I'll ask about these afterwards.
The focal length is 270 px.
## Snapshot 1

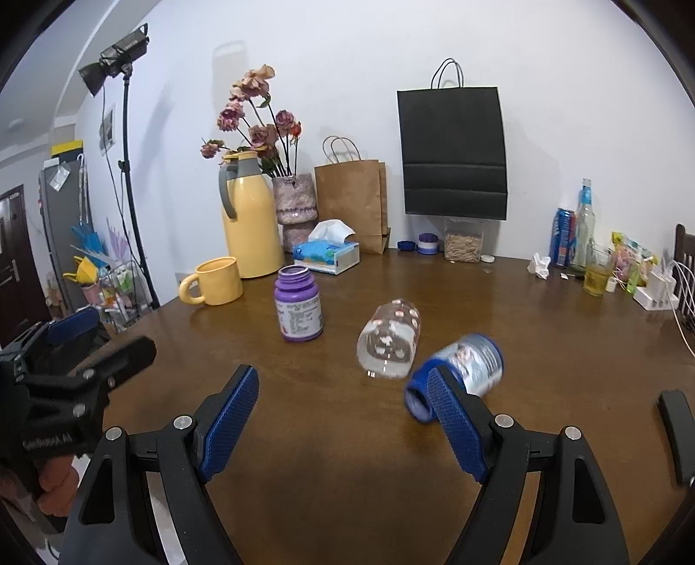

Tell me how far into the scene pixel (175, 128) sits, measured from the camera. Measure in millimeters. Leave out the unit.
886
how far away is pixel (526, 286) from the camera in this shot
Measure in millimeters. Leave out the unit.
481
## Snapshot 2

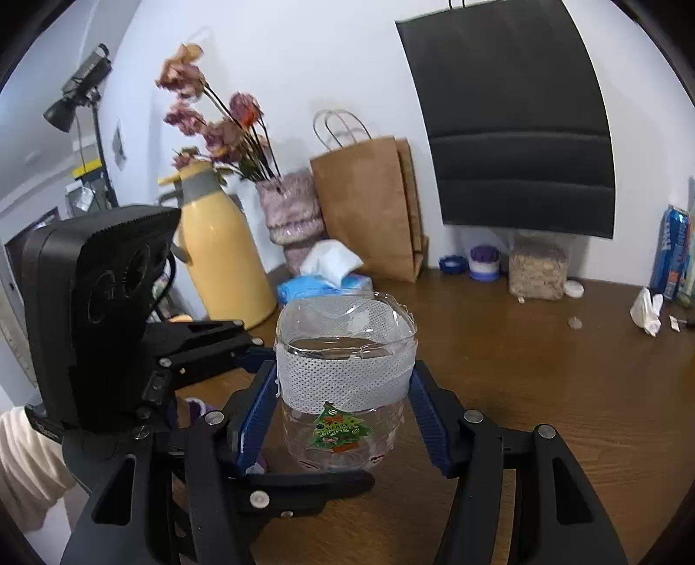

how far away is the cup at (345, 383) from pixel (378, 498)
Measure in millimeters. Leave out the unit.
162
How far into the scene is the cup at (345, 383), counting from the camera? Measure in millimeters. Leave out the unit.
90
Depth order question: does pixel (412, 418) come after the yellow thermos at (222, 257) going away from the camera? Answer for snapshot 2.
no
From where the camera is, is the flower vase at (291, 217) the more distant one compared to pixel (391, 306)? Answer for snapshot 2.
yes
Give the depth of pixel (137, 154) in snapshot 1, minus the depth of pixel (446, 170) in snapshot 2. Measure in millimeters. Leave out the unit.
734
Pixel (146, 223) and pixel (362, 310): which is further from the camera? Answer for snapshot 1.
pixel (146, 223)
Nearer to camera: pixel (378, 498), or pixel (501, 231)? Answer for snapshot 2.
pixel (378, 498)
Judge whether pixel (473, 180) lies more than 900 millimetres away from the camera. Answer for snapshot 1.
no
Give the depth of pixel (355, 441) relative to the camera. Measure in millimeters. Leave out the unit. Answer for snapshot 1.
221
